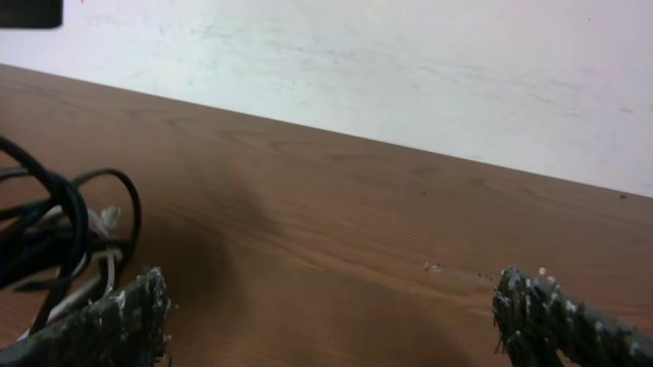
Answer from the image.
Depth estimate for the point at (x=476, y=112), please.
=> about 551 mm
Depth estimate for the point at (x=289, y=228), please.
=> about 373 mm
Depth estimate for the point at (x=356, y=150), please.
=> about 564 mm
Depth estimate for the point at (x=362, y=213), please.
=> about 413 mm
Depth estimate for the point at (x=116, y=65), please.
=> about 685 mm
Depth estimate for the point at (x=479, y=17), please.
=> about 491 mm
